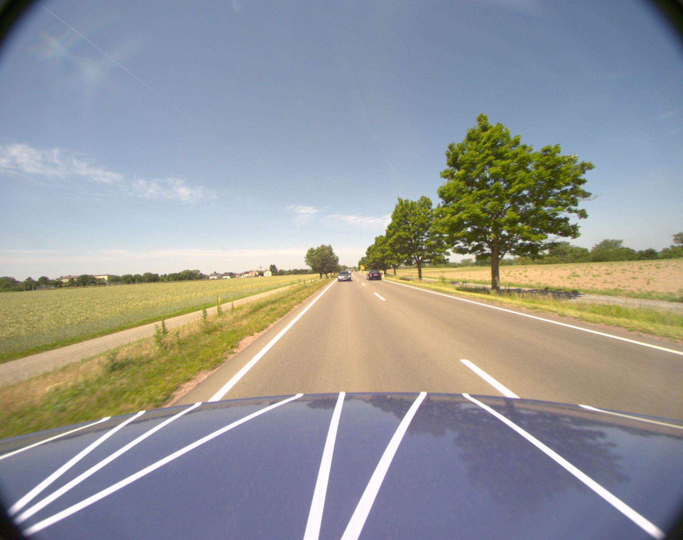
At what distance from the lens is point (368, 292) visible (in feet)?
56.2

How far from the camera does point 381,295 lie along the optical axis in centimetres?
1503

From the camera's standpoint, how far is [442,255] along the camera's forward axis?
2766 cm

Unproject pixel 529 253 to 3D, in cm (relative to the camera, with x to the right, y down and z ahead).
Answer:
(1139, -117, 1465)

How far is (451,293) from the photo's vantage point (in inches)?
595

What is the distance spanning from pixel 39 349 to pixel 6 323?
17.5ft

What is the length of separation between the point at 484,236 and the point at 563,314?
6886 mm

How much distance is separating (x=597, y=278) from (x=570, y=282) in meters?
5.65

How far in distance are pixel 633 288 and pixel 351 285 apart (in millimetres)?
22392

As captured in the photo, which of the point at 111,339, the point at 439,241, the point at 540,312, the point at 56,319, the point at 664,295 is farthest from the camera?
the point at 439,241

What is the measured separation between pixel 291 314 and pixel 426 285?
55.4 ft

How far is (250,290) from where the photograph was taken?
103 feet

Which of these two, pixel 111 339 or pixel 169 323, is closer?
pixel 111 339

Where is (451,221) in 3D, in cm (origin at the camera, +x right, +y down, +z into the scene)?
(607, -286, 1343)

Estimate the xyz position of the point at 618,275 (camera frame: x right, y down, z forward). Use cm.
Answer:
(3368, 40, 2932)

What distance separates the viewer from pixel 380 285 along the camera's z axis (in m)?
23.6

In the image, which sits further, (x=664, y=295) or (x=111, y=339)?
(x=664, y=295)

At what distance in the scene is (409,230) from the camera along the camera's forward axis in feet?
104

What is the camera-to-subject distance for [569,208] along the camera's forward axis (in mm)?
12536

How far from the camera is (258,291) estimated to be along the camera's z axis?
3191 centimetres

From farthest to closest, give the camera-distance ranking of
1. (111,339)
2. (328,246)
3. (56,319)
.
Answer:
(328,246) → (56,319) → (111,339)

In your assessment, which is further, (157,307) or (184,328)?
(157,307)

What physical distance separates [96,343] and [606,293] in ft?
93.1
